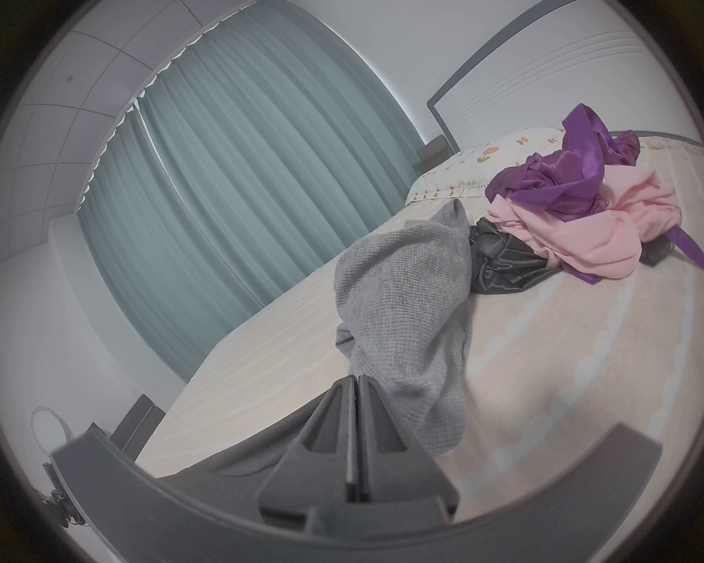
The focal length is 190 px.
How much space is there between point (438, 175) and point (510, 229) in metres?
0.62

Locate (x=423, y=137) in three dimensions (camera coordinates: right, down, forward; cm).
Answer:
(52.7, -105.5, 114.5)

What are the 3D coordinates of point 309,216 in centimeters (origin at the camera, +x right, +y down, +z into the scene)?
(-28.8, -44.2, 124.7)

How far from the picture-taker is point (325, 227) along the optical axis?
50.38 inches

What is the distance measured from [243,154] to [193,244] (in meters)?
0.79

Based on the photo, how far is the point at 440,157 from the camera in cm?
101.9

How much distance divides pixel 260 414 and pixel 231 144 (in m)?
1.58

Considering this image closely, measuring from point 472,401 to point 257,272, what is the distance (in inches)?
56.91

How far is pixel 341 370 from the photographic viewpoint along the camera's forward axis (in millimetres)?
242

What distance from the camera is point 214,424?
28.6 cm

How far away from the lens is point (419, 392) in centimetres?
9.6

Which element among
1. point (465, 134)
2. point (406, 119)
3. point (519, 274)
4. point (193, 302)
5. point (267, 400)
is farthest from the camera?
point (193, 302)

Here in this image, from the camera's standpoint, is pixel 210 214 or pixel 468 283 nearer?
pixel 468 283

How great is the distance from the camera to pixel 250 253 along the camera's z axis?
4.184 ft

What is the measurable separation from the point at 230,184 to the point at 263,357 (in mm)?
1266

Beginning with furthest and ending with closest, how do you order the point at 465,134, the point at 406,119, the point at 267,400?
the point at 406,119 > the point at 465,134 > the point at 267,400

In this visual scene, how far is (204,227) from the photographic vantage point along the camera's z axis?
1.18 m

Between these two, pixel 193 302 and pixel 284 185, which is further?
pixel 193 302

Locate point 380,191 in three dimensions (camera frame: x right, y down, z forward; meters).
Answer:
(0.206, -0.632, 1.266)

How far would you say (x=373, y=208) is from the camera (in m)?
1.28

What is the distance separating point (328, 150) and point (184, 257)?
4.557ft

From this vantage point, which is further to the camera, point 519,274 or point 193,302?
point 193,302

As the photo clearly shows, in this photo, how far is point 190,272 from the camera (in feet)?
4.18
